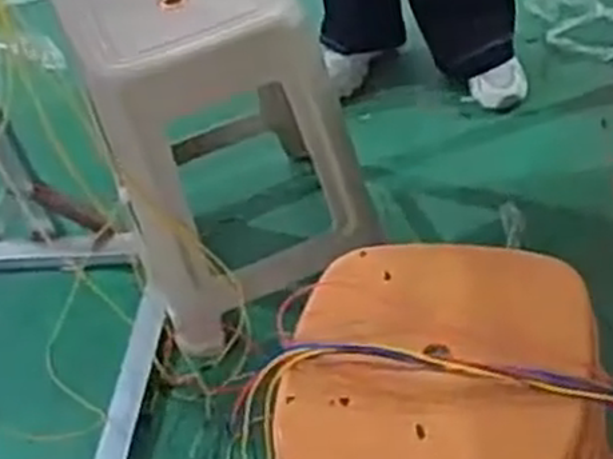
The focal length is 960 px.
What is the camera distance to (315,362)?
83.1 cm

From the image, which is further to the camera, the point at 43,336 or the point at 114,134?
the point at 43,336

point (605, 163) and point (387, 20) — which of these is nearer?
point (605, 163)

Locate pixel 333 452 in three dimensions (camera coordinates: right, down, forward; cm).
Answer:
(2.2, 19.0, 80.6)

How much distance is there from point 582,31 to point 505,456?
1.215 meters

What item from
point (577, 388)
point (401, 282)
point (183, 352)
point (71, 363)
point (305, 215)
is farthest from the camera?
point (305, 215)

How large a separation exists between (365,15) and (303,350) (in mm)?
1059

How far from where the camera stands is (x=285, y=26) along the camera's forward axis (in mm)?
1234

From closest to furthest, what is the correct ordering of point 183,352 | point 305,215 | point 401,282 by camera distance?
point 401,282 < point 183,352 < point 305,215

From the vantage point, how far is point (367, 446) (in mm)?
800

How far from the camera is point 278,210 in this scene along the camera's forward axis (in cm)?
175.4

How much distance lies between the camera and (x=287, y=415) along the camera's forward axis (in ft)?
2.681

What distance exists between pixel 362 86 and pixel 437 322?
1066 mm

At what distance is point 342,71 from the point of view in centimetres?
182.0

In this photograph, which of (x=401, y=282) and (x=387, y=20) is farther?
(x=387, y=20)

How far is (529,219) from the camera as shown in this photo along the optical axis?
148.2 cm

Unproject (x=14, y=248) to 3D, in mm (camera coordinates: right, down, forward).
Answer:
(-458, 36, 1610)

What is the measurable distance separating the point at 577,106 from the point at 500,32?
197 mm

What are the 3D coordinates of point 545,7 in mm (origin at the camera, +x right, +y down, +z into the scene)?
(460, -425, 1849)

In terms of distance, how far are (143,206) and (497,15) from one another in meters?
0.761

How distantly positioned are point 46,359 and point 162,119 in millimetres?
502

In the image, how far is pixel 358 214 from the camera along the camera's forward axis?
1.370 meters

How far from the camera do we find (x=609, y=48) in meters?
1.722
